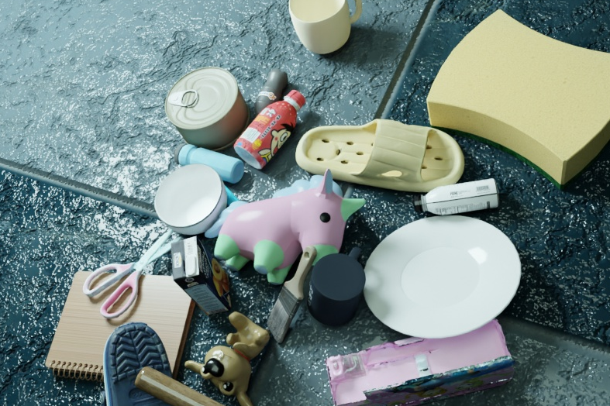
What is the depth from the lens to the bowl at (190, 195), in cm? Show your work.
Opposite edges: (154, 200), (227, 200)
Real span parallel to the image plane: about 11.4 cm
Span in pixels = 227 - 154 = 73 px
Focal length: about 710 px
Distance from the camera = focal length * real span / span in pixels = 710 * 11.4 / 73 = 110.9 cm
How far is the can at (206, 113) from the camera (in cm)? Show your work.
Opposite edges: (164, 108), (247, 108)
Real span parallel to the image plane: about 13.9 cm
Span in pixels = 247 - 164 = 83 px
Distance from the camera = focal length * real span / span in pixels = 710 * 13.9 / 83 = 118.9 cm
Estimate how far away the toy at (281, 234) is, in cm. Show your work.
Opposite edges: (231, 269), (358, 198)
Real span parallel to the image plane: about 21.2 cm
Span in pixels = sqrt((358 - 231)^2 + (269 - 198)^2) = 145 px
Distance from the camera = focal length * real span / span in pixels = 710 * 21.2 / 145 = 103.8 cm
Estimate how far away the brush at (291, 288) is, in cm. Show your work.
Opposite edges: (313, 246), (272, 336)
Real span parallel to the image plane: about 13.6 cm
Span in pixels = sqrt((313 - 272)^2 + (336 - 246)^2) = 99 px
Distance from the camera = focal length * real span / span in pixels = 710 * 13.6 / 99 = 97.5 cm
